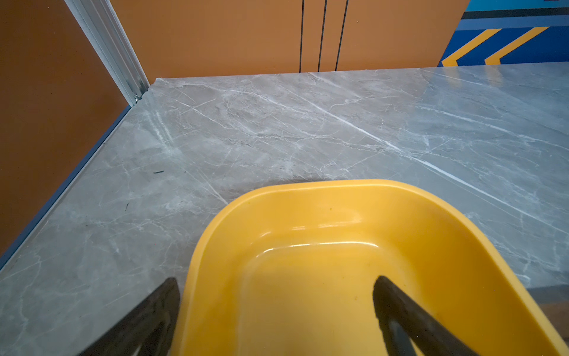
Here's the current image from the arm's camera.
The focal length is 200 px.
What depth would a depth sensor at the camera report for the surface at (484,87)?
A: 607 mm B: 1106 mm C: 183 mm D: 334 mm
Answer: D: 334 mm
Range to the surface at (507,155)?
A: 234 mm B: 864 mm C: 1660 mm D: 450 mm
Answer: A: 234 mm
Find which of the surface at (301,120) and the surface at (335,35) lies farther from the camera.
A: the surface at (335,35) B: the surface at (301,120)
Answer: A: the surface at (335,35)
